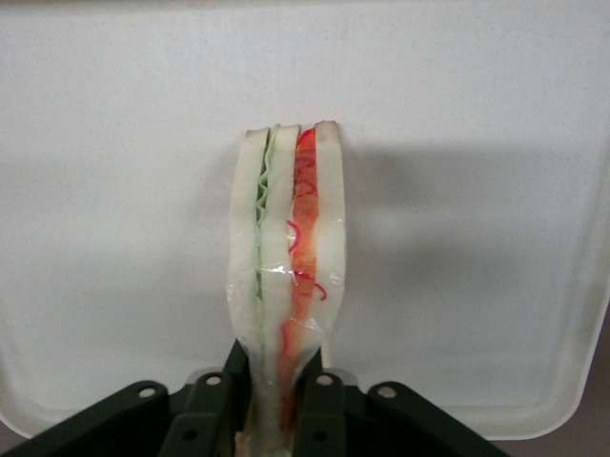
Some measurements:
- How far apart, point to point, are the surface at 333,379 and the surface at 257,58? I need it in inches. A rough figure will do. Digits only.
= 6
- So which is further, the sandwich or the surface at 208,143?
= surface at 208,143
